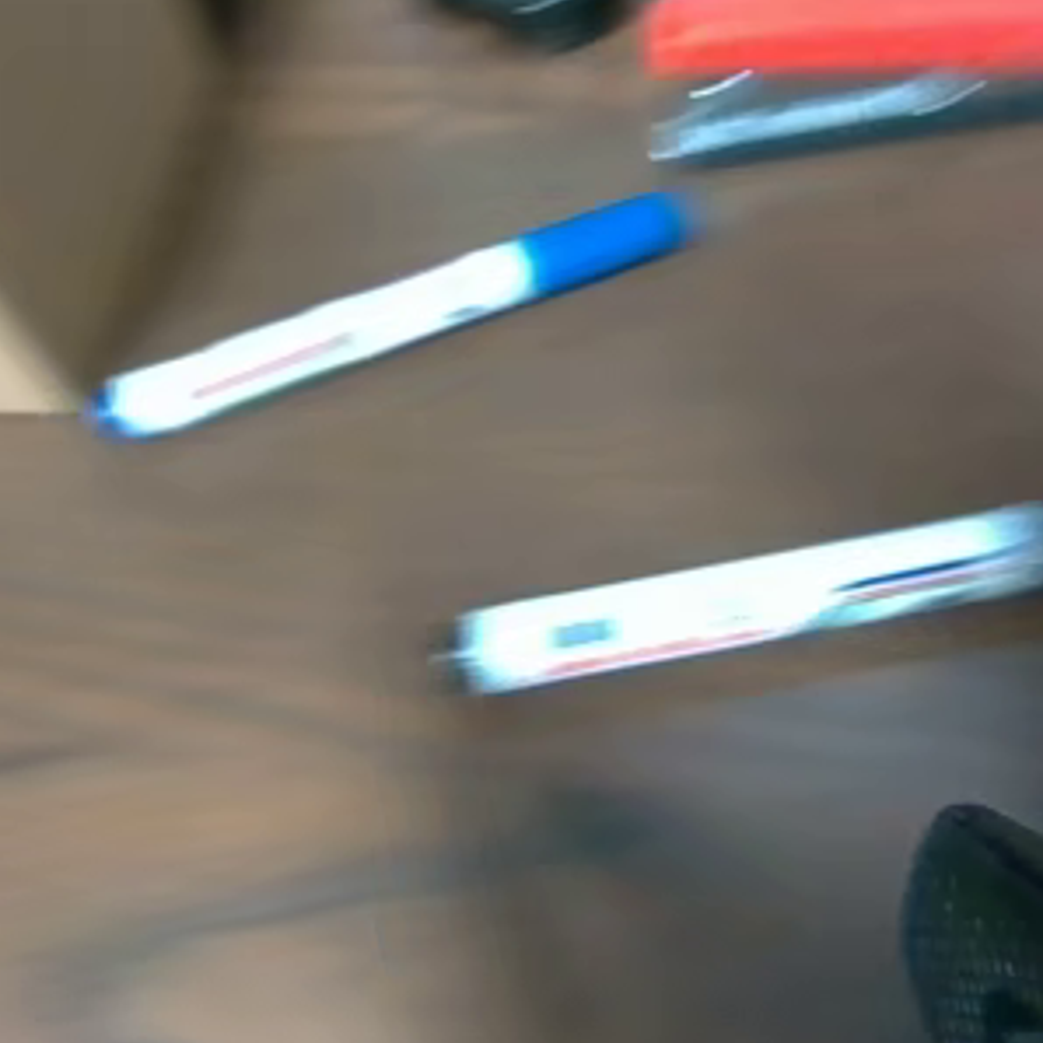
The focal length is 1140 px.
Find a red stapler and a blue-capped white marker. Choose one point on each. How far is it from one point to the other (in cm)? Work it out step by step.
Red stapler: at (925, 43), depth ≈ 24.3 cm
Blue-capped white marker: at (575, 253), depth ≈ 25.6 cm
Difference in the image plane ≈ 8.5 cm
Depth difference = 25.6 − 24.3 = 1.3 cm
Total distance = √(difference in the image plane² + depth difference²) = √(8.5² + 1.3²) = 8.6 cm
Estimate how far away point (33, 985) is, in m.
0.208
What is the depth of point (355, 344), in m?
0.260
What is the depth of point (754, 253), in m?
0.258
